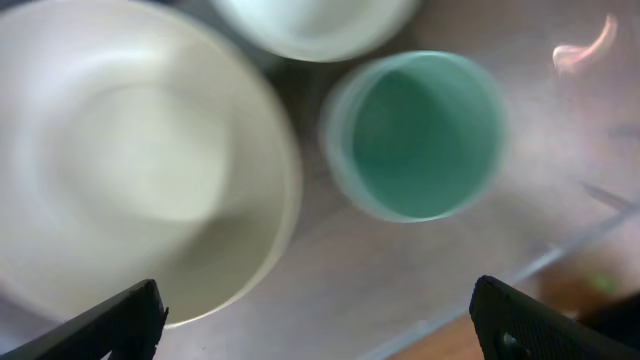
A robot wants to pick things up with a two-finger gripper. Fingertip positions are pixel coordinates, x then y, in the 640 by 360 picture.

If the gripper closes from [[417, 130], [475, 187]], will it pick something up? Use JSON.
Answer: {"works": true}

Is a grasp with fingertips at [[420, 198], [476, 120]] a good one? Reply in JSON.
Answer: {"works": false, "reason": "too_narrow"}

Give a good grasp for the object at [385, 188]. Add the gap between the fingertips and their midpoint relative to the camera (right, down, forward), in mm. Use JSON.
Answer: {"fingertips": [[328, 181], [398, 34]], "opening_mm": 90, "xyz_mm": [23, -39, 184]}

